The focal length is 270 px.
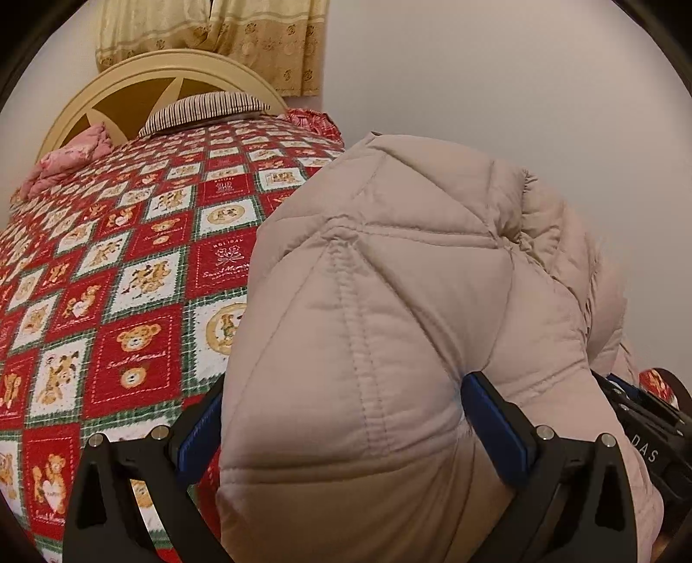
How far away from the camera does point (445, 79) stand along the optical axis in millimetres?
947

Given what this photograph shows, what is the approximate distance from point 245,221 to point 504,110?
3.807ft

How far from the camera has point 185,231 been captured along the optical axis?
0.274 meters

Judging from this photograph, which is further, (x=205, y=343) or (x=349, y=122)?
(x=349, y=122)

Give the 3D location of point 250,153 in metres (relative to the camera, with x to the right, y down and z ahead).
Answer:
(-0.216, -0.312, 0.493)

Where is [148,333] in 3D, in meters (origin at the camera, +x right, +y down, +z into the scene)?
(-0.167, 0.030, 0.175)

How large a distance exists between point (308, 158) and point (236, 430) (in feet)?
1.718

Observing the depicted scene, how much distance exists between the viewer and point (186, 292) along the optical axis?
0.210m

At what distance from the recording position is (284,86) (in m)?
1.096

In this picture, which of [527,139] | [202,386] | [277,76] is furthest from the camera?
[277,76]

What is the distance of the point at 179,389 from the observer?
15.0 cm

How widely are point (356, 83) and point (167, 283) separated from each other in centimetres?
169.0

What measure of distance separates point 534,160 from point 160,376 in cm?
123.9

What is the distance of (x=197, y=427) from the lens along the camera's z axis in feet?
0.219

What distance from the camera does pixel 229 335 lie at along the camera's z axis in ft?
0.611

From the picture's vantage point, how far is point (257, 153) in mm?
494

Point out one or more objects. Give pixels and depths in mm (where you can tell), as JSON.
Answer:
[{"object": "puffy beige quilted jacket", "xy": [411, 282]}, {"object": "striped pillow", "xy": [208, 108], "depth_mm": 802}, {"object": "cream headboard", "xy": [130, 82]}]

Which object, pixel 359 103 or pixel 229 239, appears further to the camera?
pixel 359 103
